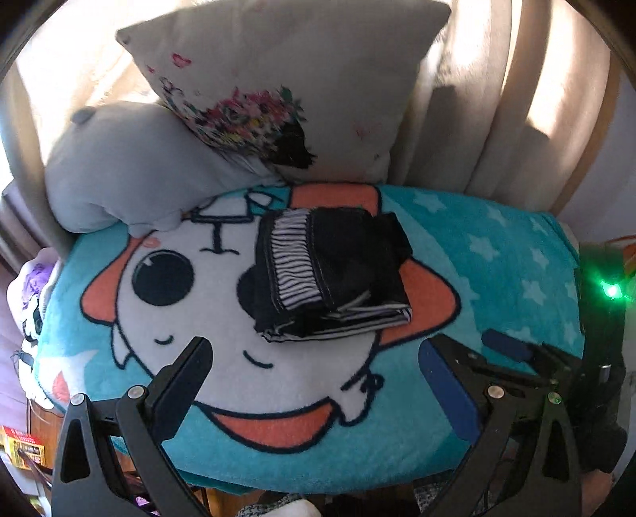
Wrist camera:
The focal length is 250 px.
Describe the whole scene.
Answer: A teal blanket with white stars and a large white and orange cartoon character covers a surface, and a folded black garment with striped parts rests on it. A pale pillow with a floral print and a grey plush sit at the back in front of light curtains. Dark gripper jaws reach in from the bottom, and a green light glows on the right.
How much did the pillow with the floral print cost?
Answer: The photo can't tell that.
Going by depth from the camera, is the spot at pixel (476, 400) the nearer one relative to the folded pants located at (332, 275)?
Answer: Yes
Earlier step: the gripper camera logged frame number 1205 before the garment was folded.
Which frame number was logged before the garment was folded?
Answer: Frame 1205.
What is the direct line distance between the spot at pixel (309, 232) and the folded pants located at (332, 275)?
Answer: ~0.058 m
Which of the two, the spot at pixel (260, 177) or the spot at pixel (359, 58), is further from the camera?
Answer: The spot at pixel (260, 177)
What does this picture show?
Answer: A folded black garment with striped parts lies on a teal blanket with a cartoon character, with a pillow and a grey plush behind it and dark gripper jaws in front.
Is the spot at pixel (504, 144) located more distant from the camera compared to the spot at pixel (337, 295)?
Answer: Yes
